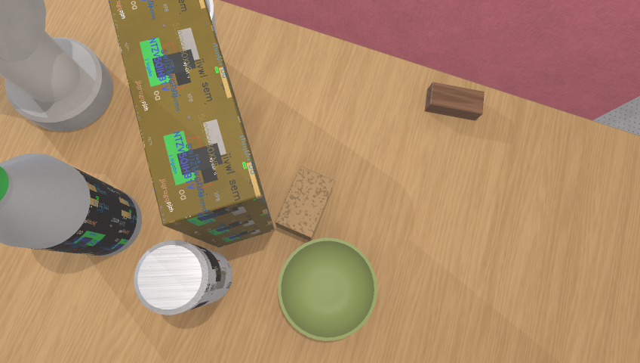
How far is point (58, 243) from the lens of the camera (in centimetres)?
31.4

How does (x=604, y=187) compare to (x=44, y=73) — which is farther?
(x=604, y=187)

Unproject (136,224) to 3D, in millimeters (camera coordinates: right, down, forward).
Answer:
(-186, 43, 424)

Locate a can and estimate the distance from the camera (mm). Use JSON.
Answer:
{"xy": [180, 277], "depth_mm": 299}

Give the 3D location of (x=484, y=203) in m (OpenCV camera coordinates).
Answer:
(0.183, 0.025, 0.466)

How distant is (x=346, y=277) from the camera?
17.11 inches

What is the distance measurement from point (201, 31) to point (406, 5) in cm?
71.7

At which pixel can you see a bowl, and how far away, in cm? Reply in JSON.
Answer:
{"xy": [327, 289], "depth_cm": 43.1}

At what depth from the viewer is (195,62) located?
0.269 meters

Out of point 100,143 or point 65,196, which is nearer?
point 65,196

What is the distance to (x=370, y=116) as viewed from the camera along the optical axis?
1.576ft

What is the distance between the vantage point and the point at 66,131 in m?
0.448

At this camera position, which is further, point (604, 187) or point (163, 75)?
point (604, 187)

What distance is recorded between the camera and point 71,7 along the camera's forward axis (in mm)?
486

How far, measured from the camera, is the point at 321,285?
0.431 m

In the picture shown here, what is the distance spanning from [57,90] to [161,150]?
0.765 feet

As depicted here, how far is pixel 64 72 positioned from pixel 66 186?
0.164 meters

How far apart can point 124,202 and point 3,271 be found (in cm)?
14.9

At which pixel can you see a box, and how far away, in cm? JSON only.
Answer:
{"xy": [189, 121], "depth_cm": 26.0}

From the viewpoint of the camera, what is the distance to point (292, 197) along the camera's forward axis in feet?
1.354
